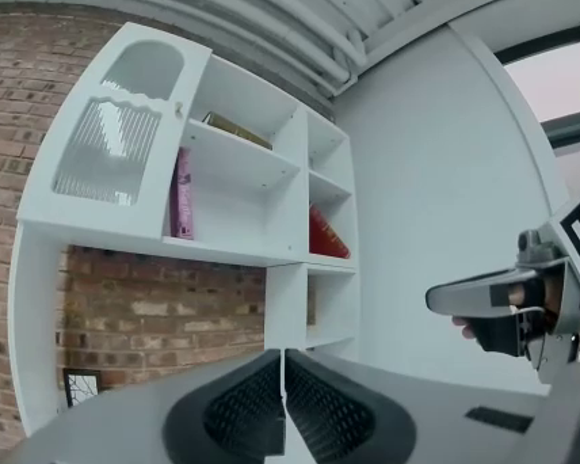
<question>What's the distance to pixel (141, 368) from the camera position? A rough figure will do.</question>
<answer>about 49 cm</answer>
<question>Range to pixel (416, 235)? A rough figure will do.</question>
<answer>about 93 cm</answer>
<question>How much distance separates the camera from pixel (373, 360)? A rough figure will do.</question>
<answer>about 94 cm</answer>
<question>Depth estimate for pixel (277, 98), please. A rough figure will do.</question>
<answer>about 74 cm</answer>
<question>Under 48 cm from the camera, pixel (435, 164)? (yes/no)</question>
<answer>no</answer>
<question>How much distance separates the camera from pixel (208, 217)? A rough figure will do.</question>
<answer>about 69 cm</answer>
